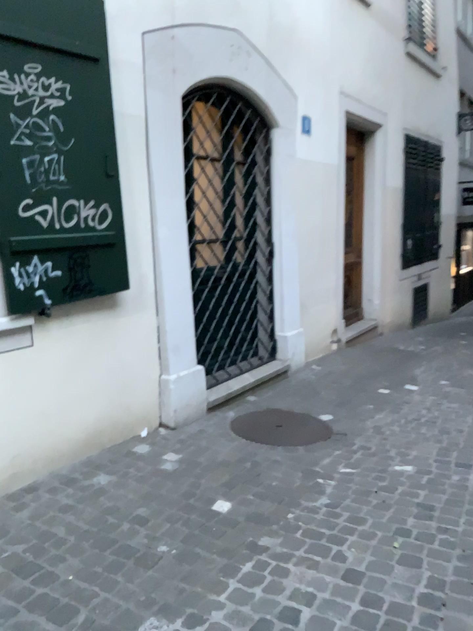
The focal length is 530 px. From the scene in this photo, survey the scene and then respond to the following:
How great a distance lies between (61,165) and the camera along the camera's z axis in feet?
9.09

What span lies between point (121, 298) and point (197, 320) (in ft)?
3.16

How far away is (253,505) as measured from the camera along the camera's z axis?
2.61 m

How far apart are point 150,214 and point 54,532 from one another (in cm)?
197

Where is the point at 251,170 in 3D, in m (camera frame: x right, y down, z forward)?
(0.14, -1.25, 4.76)

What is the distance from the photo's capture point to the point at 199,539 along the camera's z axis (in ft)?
7.56

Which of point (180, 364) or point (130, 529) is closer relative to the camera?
point (130, 529)

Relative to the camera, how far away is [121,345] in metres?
3.33

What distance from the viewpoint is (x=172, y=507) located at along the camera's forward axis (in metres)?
2.57

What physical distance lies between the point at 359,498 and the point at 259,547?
26.9 inches

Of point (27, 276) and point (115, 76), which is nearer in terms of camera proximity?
point (27, 276)

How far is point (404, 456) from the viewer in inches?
126

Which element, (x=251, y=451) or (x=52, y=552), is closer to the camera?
(x=52, y=552)

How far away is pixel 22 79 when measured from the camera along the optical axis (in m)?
2.56

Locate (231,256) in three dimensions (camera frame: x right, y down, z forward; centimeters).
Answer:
(-3, -46, 462)

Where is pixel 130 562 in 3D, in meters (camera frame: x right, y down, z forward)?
(-0.43, 1.03, 2.14)

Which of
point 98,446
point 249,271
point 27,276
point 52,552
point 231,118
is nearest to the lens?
point 52,552

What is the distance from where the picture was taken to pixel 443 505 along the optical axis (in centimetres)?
260

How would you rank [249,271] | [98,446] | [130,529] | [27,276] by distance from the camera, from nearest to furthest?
[130,529]
[27,276]
[98,446]
[249,271]

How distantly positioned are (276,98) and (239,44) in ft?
2.24

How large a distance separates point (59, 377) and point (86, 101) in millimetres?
1526

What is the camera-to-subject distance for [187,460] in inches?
123

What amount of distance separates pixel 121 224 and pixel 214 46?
1642 mm
